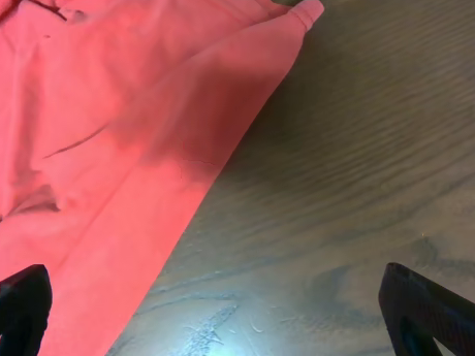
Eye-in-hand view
<question>So is the T-shirt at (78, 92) left of the fingers, or right of them? Use a full sentence.</question>
<answer>Horizontally, the T-shirt is offset from the gripper to the left.</answer>
<question>Give the along-axis distance from the fingertip plane to the T-shirt. Use a full sentence.</question>
<answer>The approach-axis offset between the TCP and the T-shirt is 195 mm.</answer>
<question>Based on the wrist camera, what up or down move of the end effector aligns it with the T-shirt? Use a full sentence.</question>
<answer>Relative to where the jaws point in the wrist view, the T-shirt is 16 mm up.</answer>
